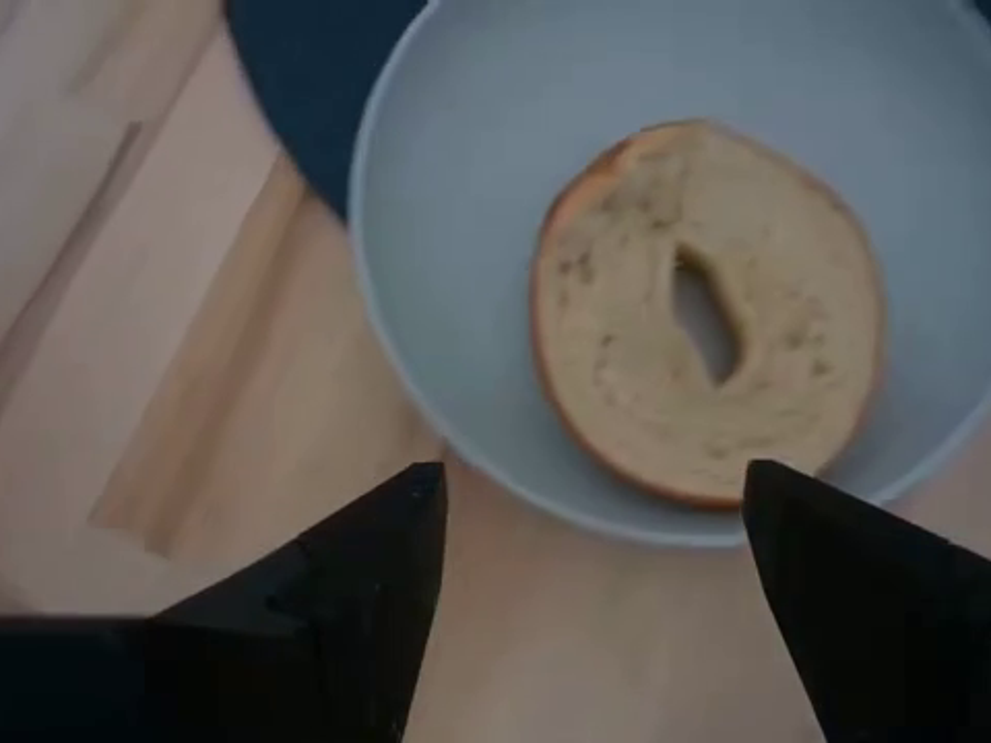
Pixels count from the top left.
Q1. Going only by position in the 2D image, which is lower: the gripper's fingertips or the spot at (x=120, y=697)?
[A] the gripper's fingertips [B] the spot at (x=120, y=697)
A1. B

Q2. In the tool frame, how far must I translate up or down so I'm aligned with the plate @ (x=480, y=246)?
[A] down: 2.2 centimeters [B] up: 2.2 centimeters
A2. B

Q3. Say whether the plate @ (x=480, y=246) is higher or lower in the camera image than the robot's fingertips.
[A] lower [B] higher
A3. B

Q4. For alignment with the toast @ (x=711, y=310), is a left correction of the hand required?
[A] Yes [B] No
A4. B

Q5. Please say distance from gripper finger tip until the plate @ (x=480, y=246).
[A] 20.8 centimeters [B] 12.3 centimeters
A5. B

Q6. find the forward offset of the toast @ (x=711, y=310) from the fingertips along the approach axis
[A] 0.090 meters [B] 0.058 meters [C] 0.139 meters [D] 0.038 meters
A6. A

